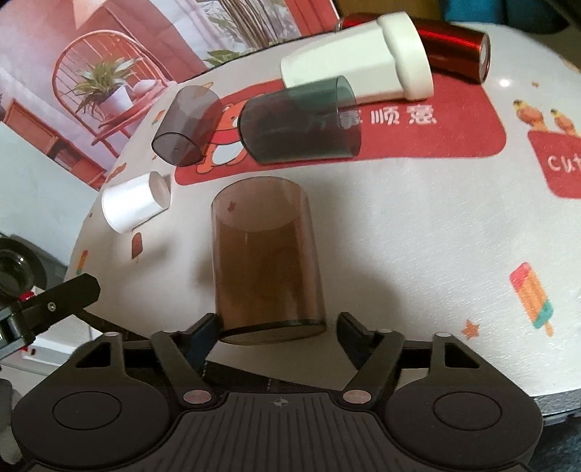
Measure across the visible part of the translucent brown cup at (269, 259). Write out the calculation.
Physical span ≈ 5.4 cm
Edge pixels: (212, 267), (316, 253)
Apparent span = √((316 - 212)² + (267 - 253)²) = 105 px
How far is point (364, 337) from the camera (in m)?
0.099
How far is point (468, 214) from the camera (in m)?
0.155
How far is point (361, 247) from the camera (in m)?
0.182
